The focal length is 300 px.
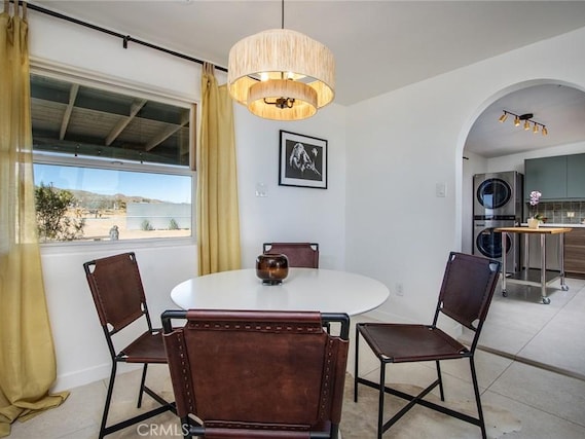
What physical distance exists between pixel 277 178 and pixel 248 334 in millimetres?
2246

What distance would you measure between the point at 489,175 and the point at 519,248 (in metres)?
1.52

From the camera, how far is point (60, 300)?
1.84m

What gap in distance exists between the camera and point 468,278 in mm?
1580

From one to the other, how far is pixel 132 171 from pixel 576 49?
3150mm

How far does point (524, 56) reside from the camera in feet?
7.06

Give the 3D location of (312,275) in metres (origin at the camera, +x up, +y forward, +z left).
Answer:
(-0.35, 1.86, -0.12)

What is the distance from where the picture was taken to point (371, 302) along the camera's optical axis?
4.13 ft

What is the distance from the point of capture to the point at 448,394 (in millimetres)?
1788

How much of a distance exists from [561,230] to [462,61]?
2734mm

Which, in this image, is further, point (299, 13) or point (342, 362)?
point (299, 13)

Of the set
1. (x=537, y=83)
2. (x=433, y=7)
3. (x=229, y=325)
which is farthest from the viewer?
(x=537, y=83)

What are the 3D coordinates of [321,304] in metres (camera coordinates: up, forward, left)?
(-0.35, 1.23, -0.12)

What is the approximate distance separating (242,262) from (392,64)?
2.11m

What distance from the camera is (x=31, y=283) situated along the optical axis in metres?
1.69

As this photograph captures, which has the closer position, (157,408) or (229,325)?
(229,325)

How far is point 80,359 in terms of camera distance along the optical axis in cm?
192

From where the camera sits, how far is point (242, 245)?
262 cm

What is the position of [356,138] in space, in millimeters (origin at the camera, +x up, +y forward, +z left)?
(927, 3368, -729)

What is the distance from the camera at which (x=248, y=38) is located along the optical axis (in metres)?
1.21

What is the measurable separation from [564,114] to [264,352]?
16.0ft

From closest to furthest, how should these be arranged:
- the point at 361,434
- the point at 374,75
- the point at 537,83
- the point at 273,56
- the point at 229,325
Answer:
1. the point at 229,325
2. the point at 273,56
3. the point at 361,434
4. the point at 537,83
5. the point at 374,75
